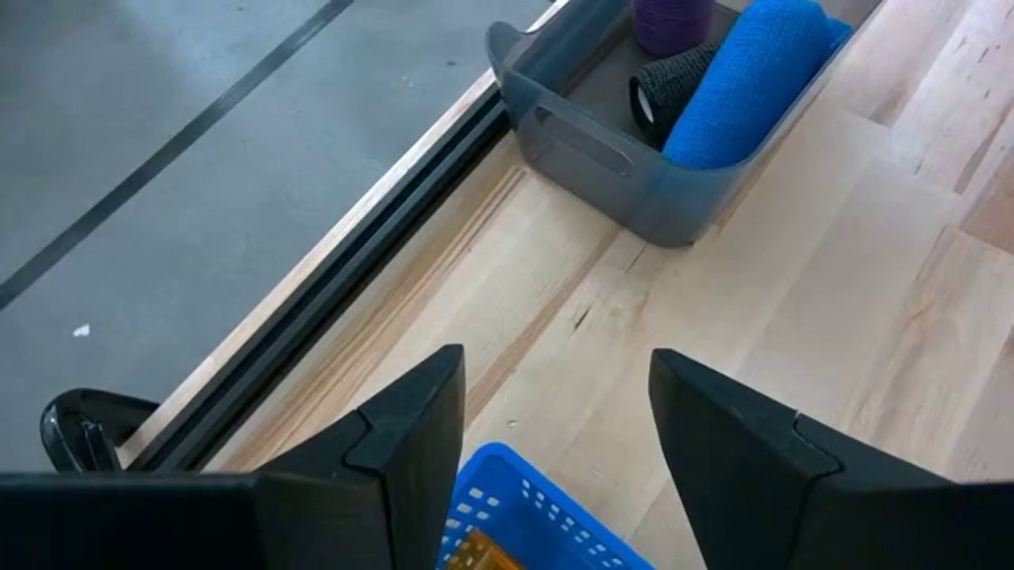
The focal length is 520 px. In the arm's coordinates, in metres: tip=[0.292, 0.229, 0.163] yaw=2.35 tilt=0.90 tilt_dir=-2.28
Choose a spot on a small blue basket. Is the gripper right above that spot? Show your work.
Small blue basket: at (509, 504)
Going straight down, the gripper lands at: (568, 498)
Gap right in the image ≈ -0.025 m
Gap up in the image ≈ -0.004 m
Image right, in the arm's axes = (cos(yaw), sin(yaw)) = (cos(2.35), sin(2.35)) = (-0.703, 0.711)
Image up, in the arm's axes = (-sin(yaw), cos(yaw)) = (-0.711, -0.703)
Move = gap right × image right + gap up × image up = -0.025 × (-0.703, 0.711) + (-0.004) × (-0.711, -0.703) = (0.020, -0.015) m
Goal = tip + move = (0.292, 0.229) + (0.020, -0.015) = (0.312, 0.214) m
Length of the move = √(0.020² + (-0.015)²) = 0.025 m
Lined up (within 0.02 m)? 0.025 ≥ 0.02, so no
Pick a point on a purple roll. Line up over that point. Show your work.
Purple roll: at (663, 37)
Going straight down, the gripper lands at: (568, 498)
Gap right in the image ≈ 0.075 m
Gap up in the image ≈ 0.255 m
Image right, in the arm's axes = (cos(yaw), sin(yaw)) = (cos(2.35), sin(2.35)) = (-0.703, 0.711)
Image up, in the arm's axes = (-sin(yaw), cos(yaw)) = (-0.711, -0.703)
Move = gap right × image right + gap up × image up = 0.075 × (-0.703, 0.711) + 0.255 × (-0.711, -0.703) = (-0.234, -0.126) m
Goal = tip + move = (0.292, 0.229) + (-0.234, -0.126) = (0.058, 0.103) m
Length of the move = √((-0.234)² + (-0.126)²) = 0.266 m
Lined up before moving (within 0.02 m)? 0.266 ≥ 0.02, so no
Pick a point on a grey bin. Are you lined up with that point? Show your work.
Grey bin: at (575, 57)
Going straight down, the gripper lands at: (568, 498)
Gap right in the image ≈ 0.021 m
Gap up in the image ≈ 0.256 m
Image right, in the arm's axes = (cos(yaw), sin(yaw)) = (cos(2.35), sin(2.35)) = (-0.703, 0.711)
Image up, in the arm's axes = (-sin(yaw), cos(yaw)) = (-0.711, -0.703)
Move = gap right × image right + gap up × image up = 0.021 × (-0.703, 0.711) + 0.256 × (-0.711, -0.703) = (-0.197, -0.165) m
Goal = tip + move = (0.292, 0.229) + (-0.197, -0.165) = (0.095, 0.064) m
Length of the move = √((-0.197)² + (-0.165)²) = 0.257 m
Lined up (within 0.02 m)? 0.257 ≥ 0.02, so no
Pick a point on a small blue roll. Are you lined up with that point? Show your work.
Small blue roll: at (783, 40)
Going straight down, the gripper lands at: (568, 498)
Gap right in the image ≈ 0.112 m
Gap up in the image ≈ 0.179 m
Image right, in the arm's axes = (cos(yaw), sin(yaw)) = (cos(2.35), sin(2.35)) = (-0.703, 0.711)
Image up, in the arm's axes = (-sin(yaw), cos(yaw)) = (-0.711, -0.703)
Move = gap right × image right + gap up × image up = 0.112 × (-0.703, 0.711) + 0.179 × (-0.711, -0.703) = (-0.206, -0.046) m
Goal = tip + move = (0.292, 0.229) + (-0.206, -0.046) = (0.086, 0.183) m
Length of the move = √((-0.206)² + (-0.046)²) = 0.211 m
Lined up (within 0.02 m)? 0.211 ≥ 0.02, so no
